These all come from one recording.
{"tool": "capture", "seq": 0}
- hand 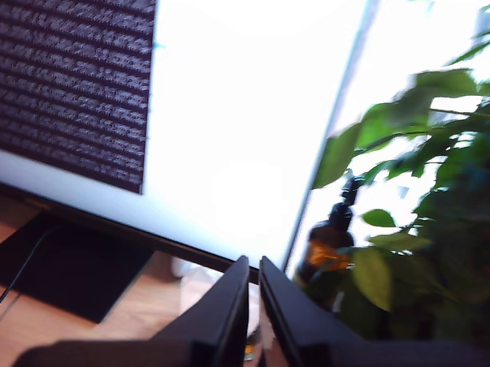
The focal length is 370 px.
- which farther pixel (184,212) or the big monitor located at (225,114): pixel (184,212)
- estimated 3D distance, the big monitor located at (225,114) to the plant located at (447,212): 21 cm
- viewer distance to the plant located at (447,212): 32 cm
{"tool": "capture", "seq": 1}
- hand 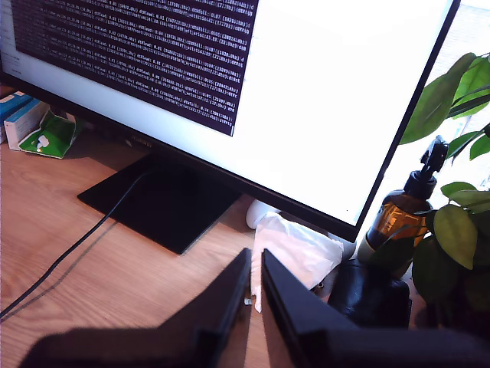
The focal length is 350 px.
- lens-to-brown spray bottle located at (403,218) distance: 41 cm
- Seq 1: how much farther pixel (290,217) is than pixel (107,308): 10 cm
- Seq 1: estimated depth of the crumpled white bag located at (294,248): 41 cm
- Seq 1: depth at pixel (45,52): 46 cm
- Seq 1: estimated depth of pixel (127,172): 57 cm
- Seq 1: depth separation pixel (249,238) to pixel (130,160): 11 cm
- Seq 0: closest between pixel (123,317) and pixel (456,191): pixel (456,191)
